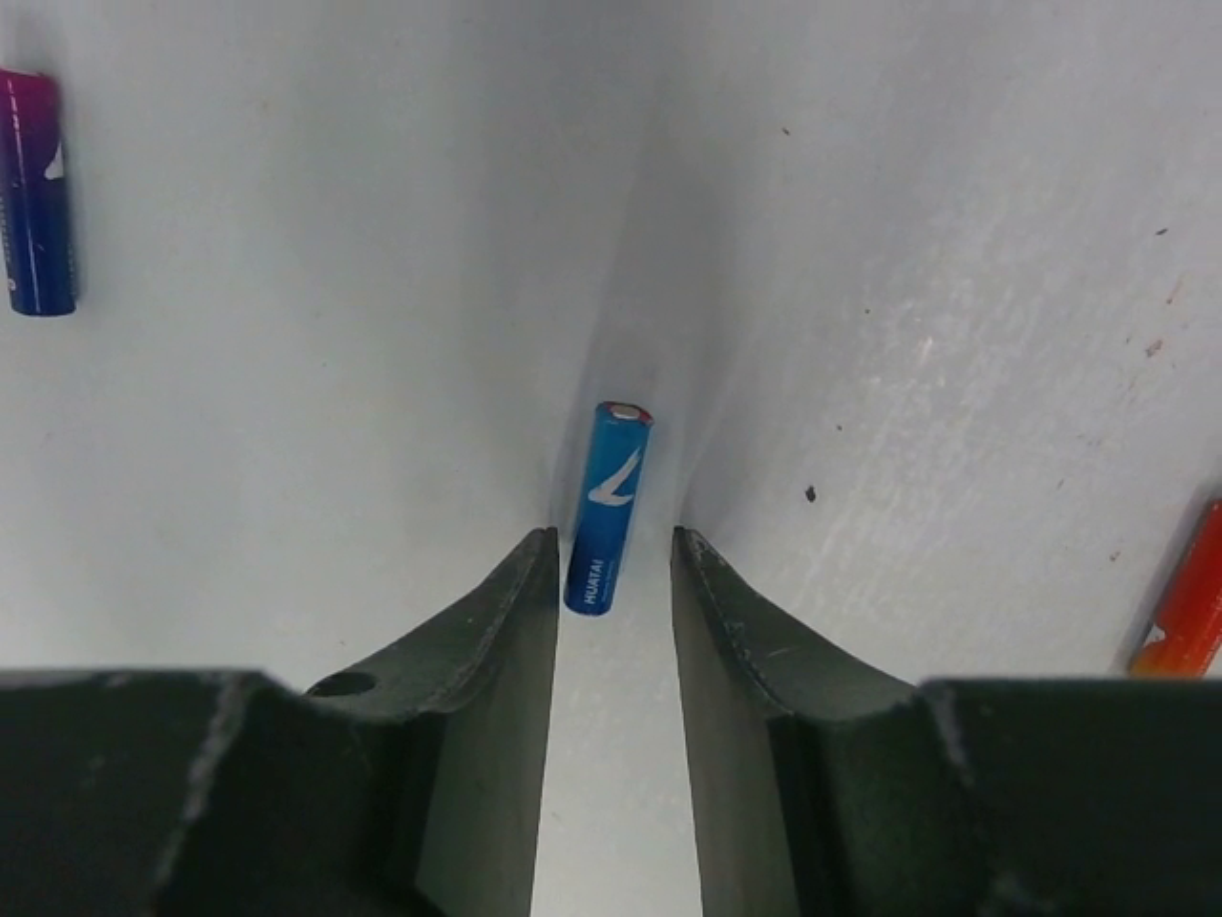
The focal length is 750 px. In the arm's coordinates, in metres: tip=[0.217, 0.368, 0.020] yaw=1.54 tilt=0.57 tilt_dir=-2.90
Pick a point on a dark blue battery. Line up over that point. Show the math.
Dark blue battery: at (621, 425)
Going straight down, the gripper lands at: (612, 547)
Error right in the image ≈ 0.002 m
Error up in the image ≈ 0.027 m
Image right, in the arm's axes = (cos(yaw), sin(yaw)) = (cos(1.54), sin(1.54)) = (0.031, 1.000)
Image up, in the arm's axes = (-sin(yaw), cos(yaw)) = (-1.000, 0.031)
Move = error right × image right + error up × image up = 0.002 × (0.031, 1.000) + 0.027 × (-1.000, 0.031) = (-0.027, 0.003) m
New position = tip + move = (0.217, 0.368) + (-0.027, 0.003) = (0.190, 0.371) m
Distance to move = √((-0.027)² + 0.003²) = 0.027 m
Lined up already (within 0.02 m)? 0.027 ≥ 0.02, so no
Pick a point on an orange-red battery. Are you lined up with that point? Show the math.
Orange-red battery: at (1186, 631)
Going straight down, the gripper lands at: (612, 547)
Error right in the image ≈ 0.106 m
Error up in the image ≈ -0.010 m
Image right, in the arm's axes = (cos(yaw), sin(yaw)) = (cos(1.54), sin(1.54)) = (0.031, 1.000)
Image up, in the arm's axes = (-sin(yaw), cos(yaw)) = (-1.000, 0.031)
Move = error right × image right + error up × image up = 0.106 × (0.031, 1.000) + (-0.010) × (-1.000, 0.031) = (0.013, 0.106) m
New position = tip + move = (0.217, 0.368) + (0.013, 0.106) = (0.230, 0.474) m
Distance to move = √(0.013² + 0.106²) = 0.107 m
Lined up (within 0.02 m)? 0.107 ≥ 0.02, so no
